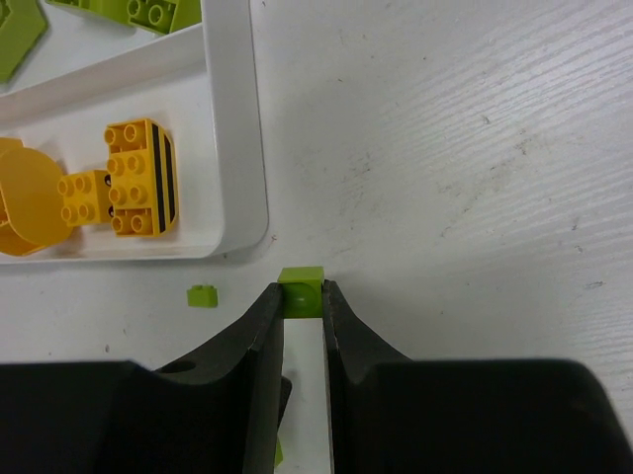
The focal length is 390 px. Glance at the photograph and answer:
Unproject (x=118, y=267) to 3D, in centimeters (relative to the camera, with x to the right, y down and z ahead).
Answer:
(-13.2, 1.8, 25.6)

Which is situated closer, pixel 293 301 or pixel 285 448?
pixel 293 301

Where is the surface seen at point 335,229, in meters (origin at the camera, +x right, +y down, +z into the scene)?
(0.008, -0.005, 0.188)

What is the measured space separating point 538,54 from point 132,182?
20.0cm

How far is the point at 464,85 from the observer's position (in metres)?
0.16

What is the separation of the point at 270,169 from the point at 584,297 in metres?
0.15

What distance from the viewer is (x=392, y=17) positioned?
166mm

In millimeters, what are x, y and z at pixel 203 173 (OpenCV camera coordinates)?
(-64, -37, 216)

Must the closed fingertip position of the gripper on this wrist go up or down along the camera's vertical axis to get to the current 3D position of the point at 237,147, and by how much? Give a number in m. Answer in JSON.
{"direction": "up", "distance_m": 0.062}

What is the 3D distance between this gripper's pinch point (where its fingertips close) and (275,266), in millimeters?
58

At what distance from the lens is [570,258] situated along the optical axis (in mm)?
148

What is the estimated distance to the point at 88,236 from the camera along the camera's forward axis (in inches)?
10.30

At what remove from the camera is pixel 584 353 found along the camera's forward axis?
15.0 cm

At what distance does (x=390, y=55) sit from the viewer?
0.17 meters

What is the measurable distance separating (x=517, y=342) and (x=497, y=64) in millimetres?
112

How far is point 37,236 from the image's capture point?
0.764 ft

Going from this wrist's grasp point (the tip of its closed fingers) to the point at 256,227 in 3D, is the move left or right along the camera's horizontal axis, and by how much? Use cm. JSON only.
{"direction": "left", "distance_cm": 2.5}

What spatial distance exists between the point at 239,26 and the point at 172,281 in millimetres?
147

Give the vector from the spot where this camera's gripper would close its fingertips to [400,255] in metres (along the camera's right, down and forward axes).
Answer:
(0.042, -0.012, 0.027)

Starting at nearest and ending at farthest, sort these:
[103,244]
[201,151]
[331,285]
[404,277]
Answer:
1. [331,285]
2. [404,277]
3. [201,151]
4. [103,244]

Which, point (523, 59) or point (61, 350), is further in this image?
point (61, 350)

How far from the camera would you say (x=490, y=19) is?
151 millimetres

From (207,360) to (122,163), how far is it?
172 mm

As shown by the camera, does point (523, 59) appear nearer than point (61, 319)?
Yes

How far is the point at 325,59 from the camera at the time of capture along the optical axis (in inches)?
7.11

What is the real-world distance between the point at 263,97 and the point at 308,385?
0.492ft

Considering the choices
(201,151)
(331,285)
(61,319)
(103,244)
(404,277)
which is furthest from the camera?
(61,319)
